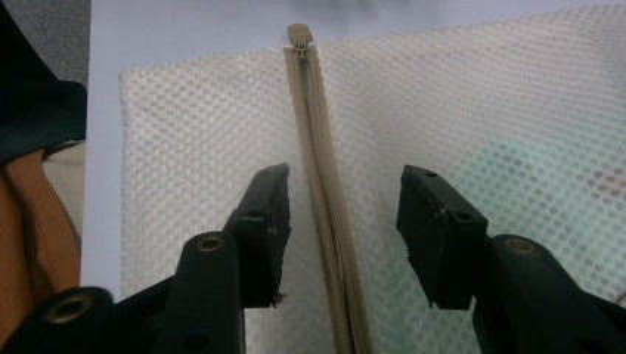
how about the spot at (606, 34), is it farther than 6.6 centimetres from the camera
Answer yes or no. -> Yes
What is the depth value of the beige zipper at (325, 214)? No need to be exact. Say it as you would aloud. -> Thirteen centimetres
